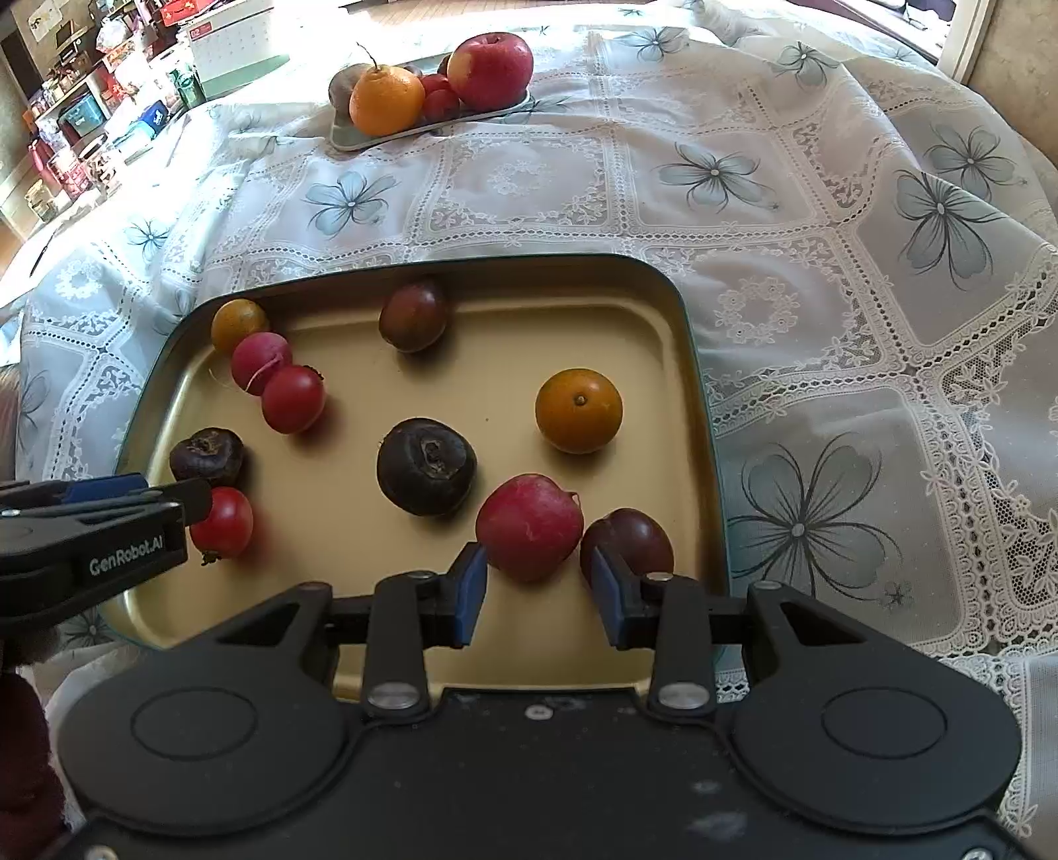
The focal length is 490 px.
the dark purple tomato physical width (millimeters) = 40
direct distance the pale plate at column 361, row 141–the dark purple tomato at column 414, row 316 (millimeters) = 266
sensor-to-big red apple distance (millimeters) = 331
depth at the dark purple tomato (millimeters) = 242
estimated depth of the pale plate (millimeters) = 372
